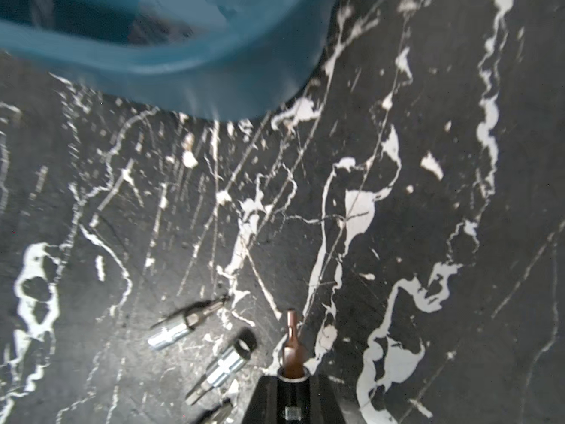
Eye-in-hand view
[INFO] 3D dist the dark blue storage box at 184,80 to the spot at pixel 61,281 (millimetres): 125
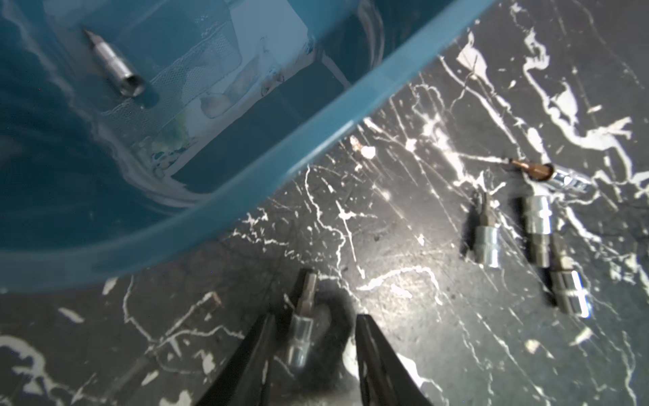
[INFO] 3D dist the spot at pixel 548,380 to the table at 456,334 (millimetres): 54
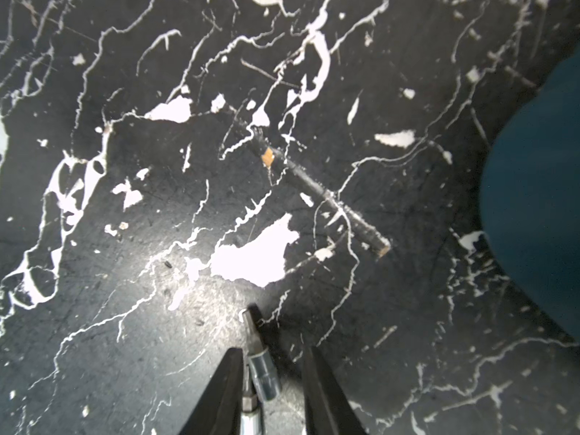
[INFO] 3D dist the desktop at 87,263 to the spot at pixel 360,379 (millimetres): 138
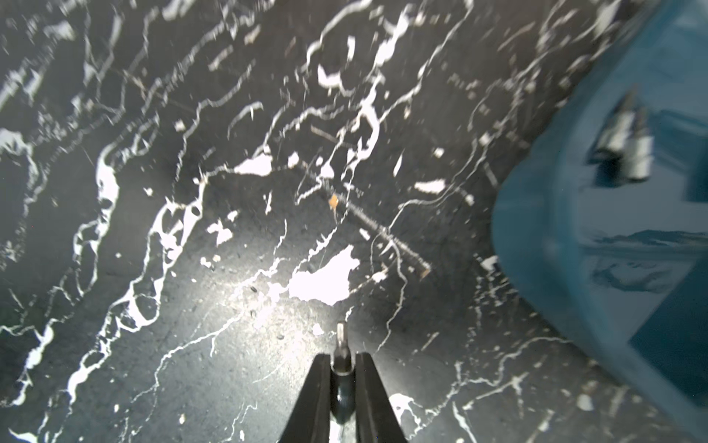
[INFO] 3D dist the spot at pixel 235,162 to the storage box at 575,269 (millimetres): 157
